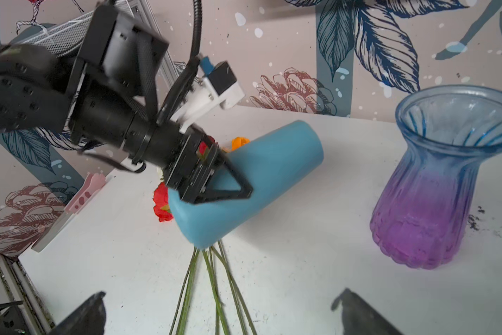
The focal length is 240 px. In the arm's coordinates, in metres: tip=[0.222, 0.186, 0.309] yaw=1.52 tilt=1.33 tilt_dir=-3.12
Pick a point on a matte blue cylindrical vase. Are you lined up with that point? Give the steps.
Matte blue cylindrical vase: at (280, 157)
Going straight down, the gripper lands: below the image
Offset right in the image ≈ 0.048 m
Offset up in the image ≈ 0.212 m
Image right, in the arm's axes = (cos(yaw), sin(yaw)) = (cos(1.52), sin(1.52)) = (0.051, 0.999)
Image up, in the arm's axes = (-sin(yaw), cos(yaw)) = (-0.999, 0.051)
Move = offset right × image right + offset up × image up = 0.048 × (0.051, 0.999) + 0.212 × (-0.999, 0.051) = (-0.209, 0.059) m
Goal = tip + move = (0.222, 0.186) + (-0.209, 0.059) = (0.013, 0.245) m
Distance to move = √((-0.209)² + 0.059²) = 0.217 m
Lined up (within 0.02 m)? 0.217 ≥ 0.02, so no
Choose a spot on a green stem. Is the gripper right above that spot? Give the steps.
Green stem: at (221, 315)
Going straight down, the gripper lands: below the image
Offset right in the image ≈ -0.087 m
Offset up in the image ≈ 0.101 m
Image right, in the arm's axes = (cos(yaw), sin(yaw)) = (cos(1.52), sin(1.52)) = (0.051, 0.999)
Image up, in the arm's axes = (-sin(yaw), cos(yaw)) = (-0.999, 0.051)
Move = offset right × image right + offset up × image up = -0.087 × (0.051, 0.999) + 0.101 × (-0.999, 0.051) = (-0.105, -0.082) m
Goal = tip + move = (0.222, 0.186) + (-0.105, -0.082) = (0.117, 0.104) m
Distance to move = √((-0.105)² + (-0.082)²) = 0.133 m
Lined up (within 0.02 m)? 0.133 ≥ 0.02, so no
